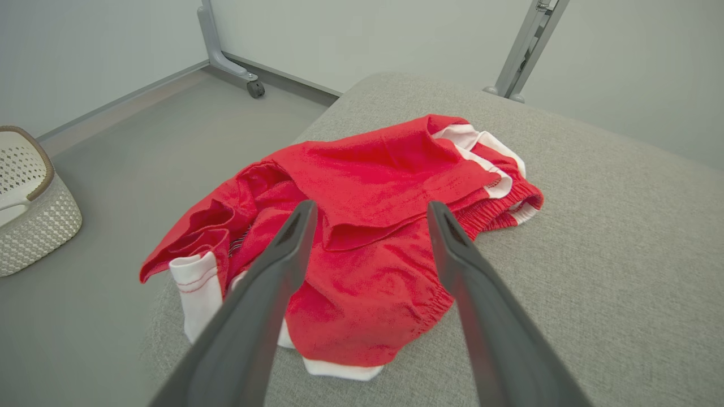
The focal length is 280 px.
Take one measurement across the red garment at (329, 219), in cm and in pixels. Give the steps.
Real span: about 17.3 cm
Edge pixels: (263, 160), (439, 318)
Apparent span = sqrt((439 - 263)^2 + (318 - 160)^2) = 237 px
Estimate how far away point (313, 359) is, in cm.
13.4
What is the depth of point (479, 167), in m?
0.20
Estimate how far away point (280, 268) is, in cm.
7.7
